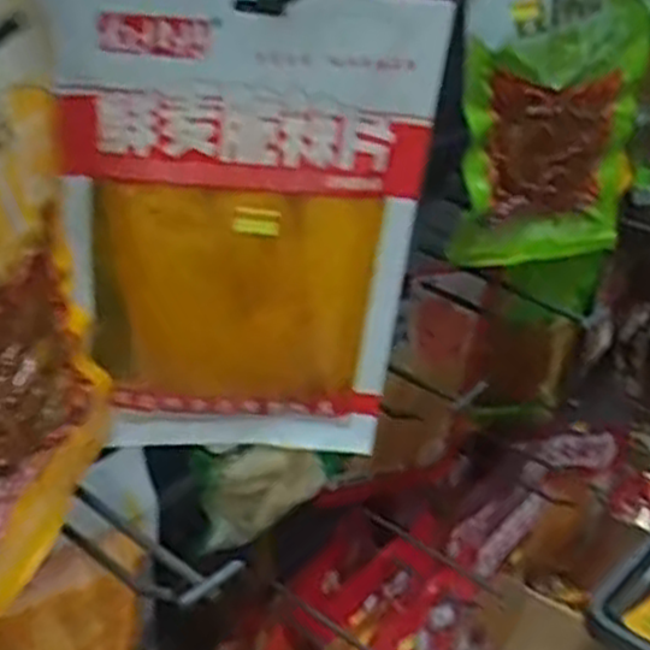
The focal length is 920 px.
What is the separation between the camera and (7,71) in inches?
14.30

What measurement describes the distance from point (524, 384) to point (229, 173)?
681 millimetres

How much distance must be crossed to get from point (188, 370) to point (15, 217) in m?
0.142

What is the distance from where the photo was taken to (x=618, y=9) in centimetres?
66.1

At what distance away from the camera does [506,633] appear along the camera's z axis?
124.5cm

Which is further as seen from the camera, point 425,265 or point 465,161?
point 425,265

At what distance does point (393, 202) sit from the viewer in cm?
46.9

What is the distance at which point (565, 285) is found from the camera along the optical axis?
97.1cm

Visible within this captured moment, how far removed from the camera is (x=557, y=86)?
26.08 inches

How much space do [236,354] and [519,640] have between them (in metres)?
0.920

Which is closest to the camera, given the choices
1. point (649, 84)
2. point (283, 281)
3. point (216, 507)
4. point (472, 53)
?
point (283, 281)

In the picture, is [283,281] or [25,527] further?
[283,281]

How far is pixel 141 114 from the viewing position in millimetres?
431

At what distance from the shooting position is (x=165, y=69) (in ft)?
1.387

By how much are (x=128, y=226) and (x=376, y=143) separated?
0.424 ft

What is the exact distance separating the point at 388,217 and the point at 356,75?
0.248ft

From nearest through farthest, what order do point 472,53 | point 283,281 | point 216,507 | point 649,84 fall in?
point 283,281 → point 472,53 → point 216,507 → point 649,84

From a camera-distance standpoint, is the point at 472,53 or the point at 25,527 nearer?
the point at 25,527

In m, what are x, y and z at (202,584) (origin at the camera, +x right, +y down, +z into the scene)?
(-0.058, 0.124, 0.446)

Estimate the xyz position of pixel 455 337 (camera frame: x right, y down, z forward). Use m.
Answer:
(0.126, 0.012, 0.880)

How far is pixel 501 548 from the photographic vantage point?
3.432 feet

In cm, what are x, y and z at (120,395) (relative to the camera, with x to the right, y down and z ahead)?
(-11.0, 3.8, 50.1)

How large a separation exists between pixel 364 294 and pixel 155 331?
112 millimetres
